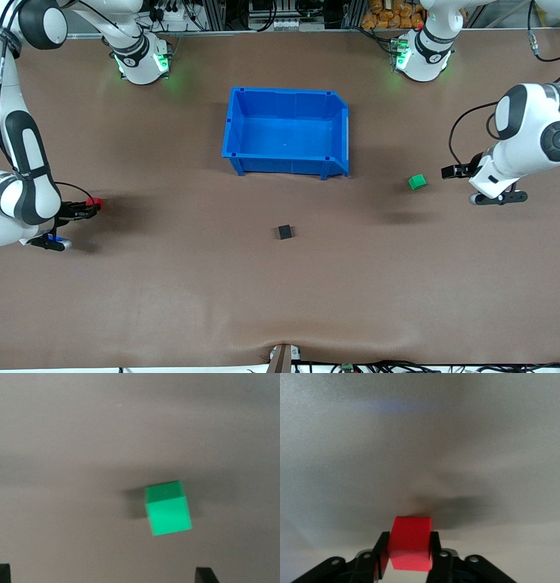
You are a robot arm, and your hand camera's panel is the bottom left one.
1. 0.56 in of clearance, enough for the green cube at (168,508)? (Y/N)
N
